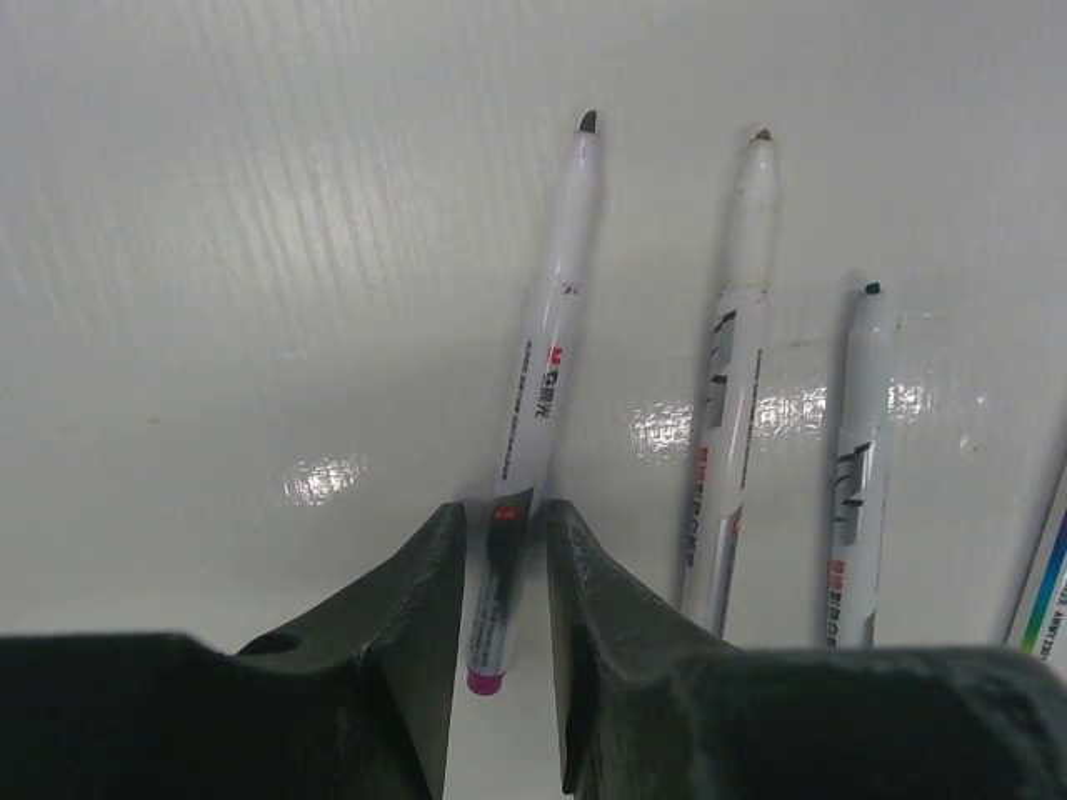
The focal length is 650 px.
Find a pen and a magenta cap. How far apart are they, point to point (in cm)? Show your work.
Pen: pixel (546, 350), depth ≈ 13.5 cm
Magenta cap: pixel (484, 684), depth ≈ 16.1 cm
Difference in the image plane ≈ 8.2 cm
Depth difference = 16.1 − 13.5 = 2.6 cm
Total distance = √(difference in the image plane² + depth difference²) = √(8.2² + 2.6²) = 8.6 cm
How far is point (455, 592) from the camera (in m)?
0.133
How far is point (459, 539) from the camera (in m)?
0.133
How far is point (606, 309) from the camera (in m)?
0.132
